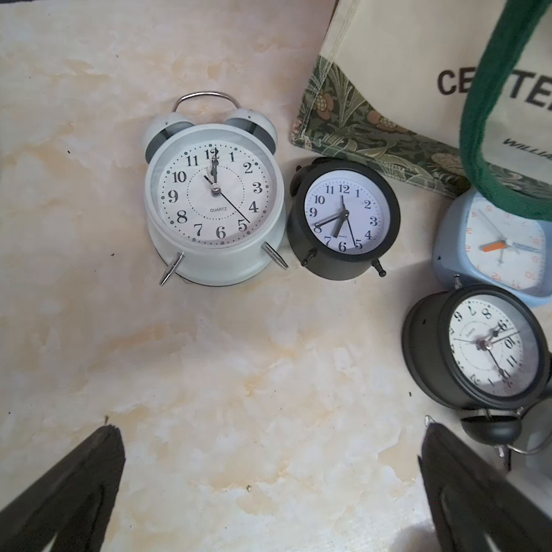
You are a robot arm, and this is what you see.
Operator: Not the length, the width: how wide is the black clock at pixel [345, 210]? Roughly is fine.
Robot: 9 cm
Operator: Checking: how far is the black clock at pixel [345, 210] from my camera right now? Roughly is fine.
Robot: 26 cm
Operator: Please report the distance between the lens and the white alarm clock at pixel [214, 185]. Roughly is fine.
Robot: 23 cm
